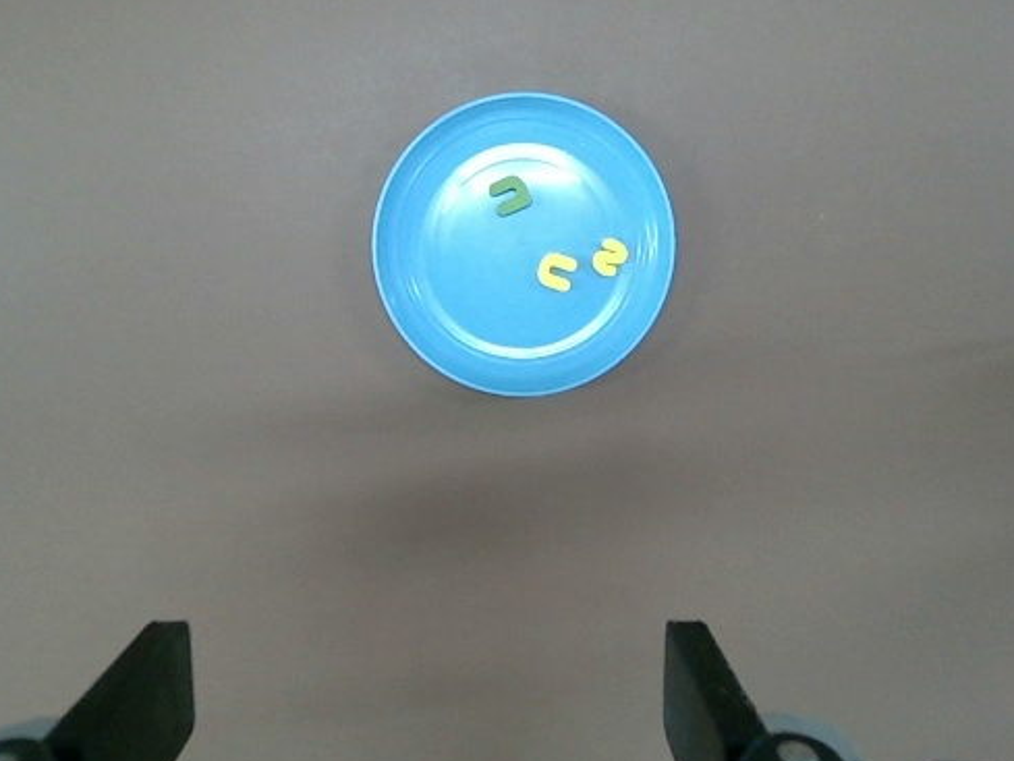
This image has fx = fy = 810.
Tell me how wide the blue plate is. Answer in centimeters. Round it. 20
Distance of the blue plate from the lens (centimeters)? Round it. 55
